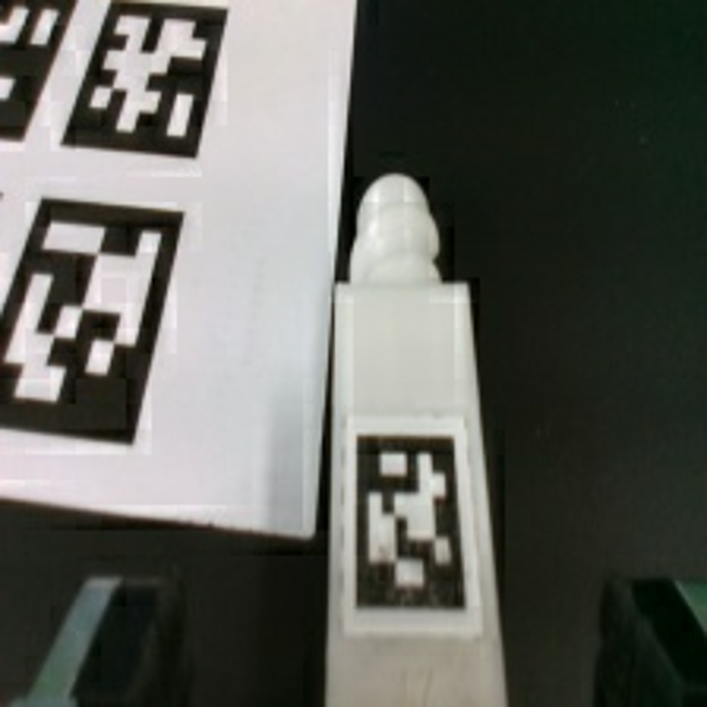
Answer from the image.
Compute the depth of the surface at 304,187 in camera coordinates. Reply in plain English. Measured from the camera, the surface at 304,187 is 16.3 cm away.
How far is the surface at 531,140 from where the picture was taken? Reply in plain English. Measured from the camera, the surface at 531,140 is 17.1 cm away.
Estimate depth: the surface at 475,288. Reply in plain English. The surface at 475,288 lies at roughly 14.9 cm from the camera.
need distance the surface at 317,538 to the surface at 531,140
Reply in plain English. The vector from the surface at 317,538 to the surface at 531,140 has a length of 10.8 cm.
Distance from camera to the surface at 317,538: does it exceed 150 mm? no
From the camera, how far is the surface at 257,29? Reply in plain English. The range from the camera to the surface at 257,29 is 19.2 cm.
